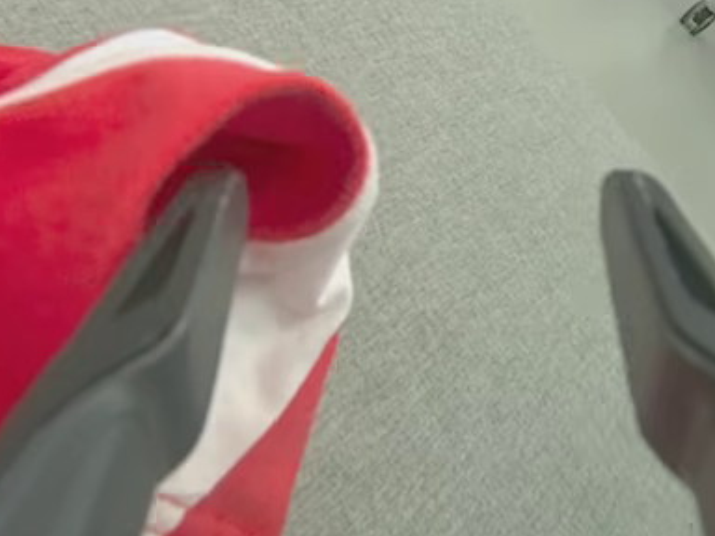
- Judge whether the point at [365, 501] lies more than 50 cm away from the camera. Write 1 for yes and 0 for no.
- 0
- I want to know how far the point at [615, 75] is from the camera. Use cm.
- 141.1 cm
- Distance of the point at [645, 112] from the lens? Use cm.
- 138.5 cm
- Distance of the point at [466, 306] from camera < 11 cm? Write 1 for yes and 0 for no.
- 0
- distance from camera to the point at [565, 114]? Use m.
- 0.372 m
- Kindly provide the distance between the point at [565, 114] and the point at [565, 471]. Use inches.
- 6.4 in
